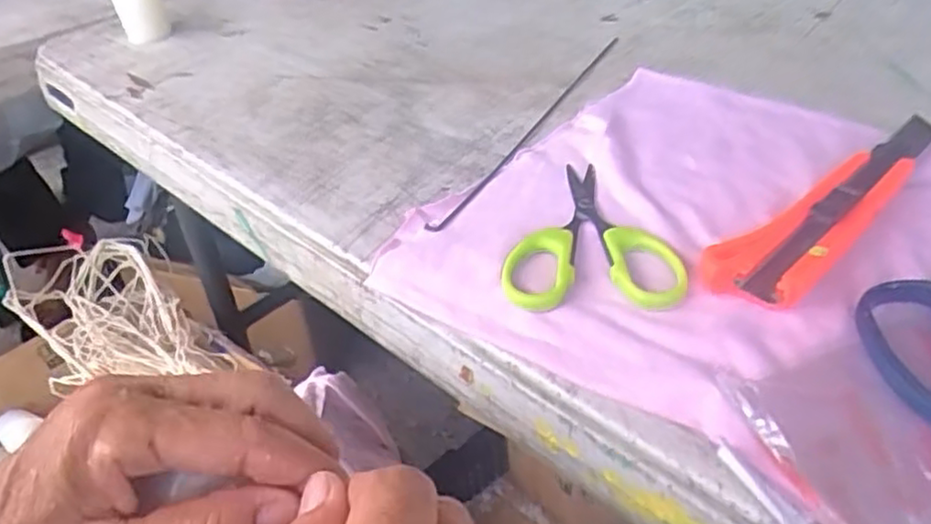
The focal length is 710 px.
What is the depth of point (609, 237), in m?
0.330
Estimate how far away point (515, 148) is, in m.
0.423
